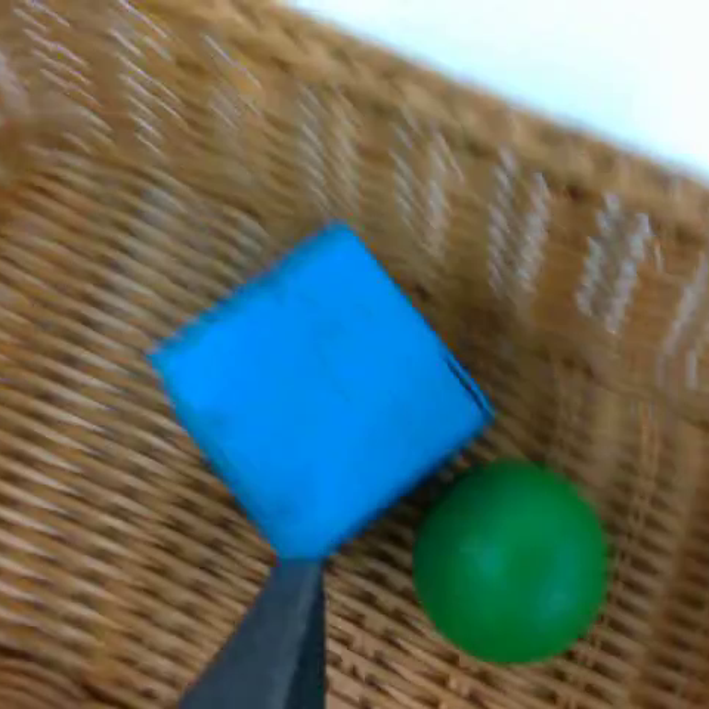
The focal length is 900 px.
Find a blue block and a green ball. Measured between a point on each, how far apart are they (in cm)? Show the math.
Blue block: at (321, 395), depth ≈ 19.9 cm
Green ball: at (510, 553), depth ≈ 20.9 cm
Gap across the image ≈ 5.7 cm
Depth gap = 20.9 - 19.9 = 1.0 cm
Total distance = √(gap across the image² + depth gap²) = √(5.7² + 1.0²) = 5.8 cm
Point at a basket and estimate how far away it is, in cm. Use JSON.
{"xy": [107, 158], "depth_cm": 27.2}
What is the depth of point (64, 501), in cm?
24.4
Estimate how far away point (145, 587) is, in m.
0.239
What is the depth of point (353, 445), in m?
0.196
